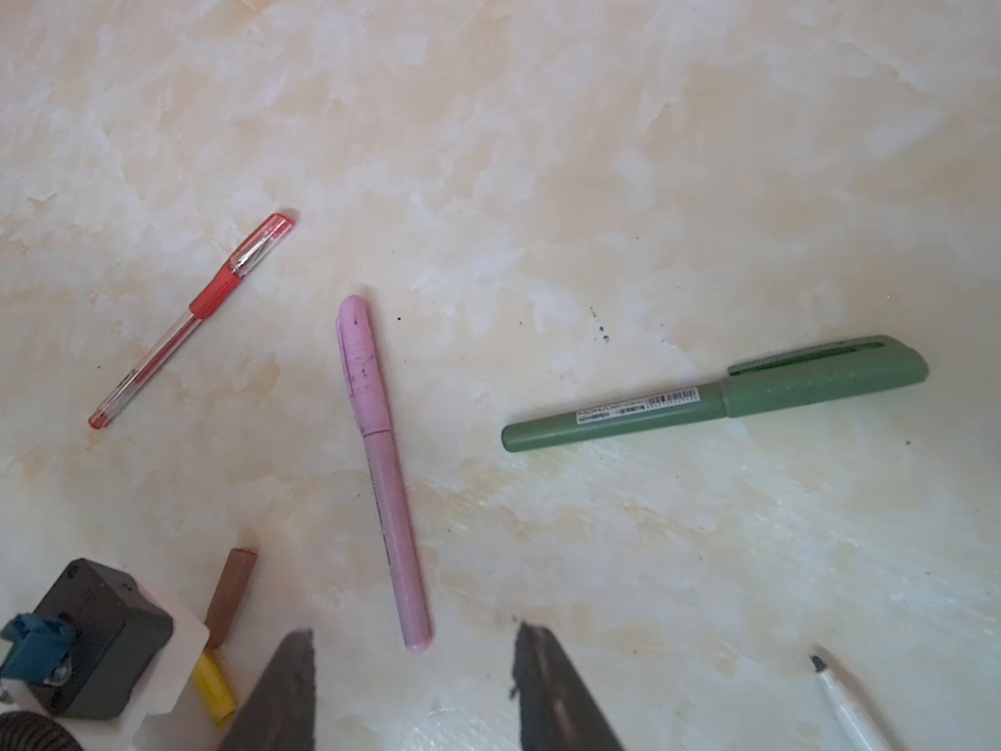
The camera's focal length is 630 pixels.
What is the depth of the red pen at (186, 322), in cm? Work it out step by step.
Actual size ≈ 15.2 cm
Edge pixels: (91, 426), (285, 215)
Size in the image = √((285 − 91)² + (426 − 215)²) = 287 px
Depth = focal length × actual size ÷ size in the image = 630 × 15.2 ÷ 287 = 33.4 cm
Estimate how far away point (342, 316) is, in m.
0.284
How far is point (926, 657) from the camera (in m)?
0.190
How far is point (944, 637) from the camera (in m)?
0.189
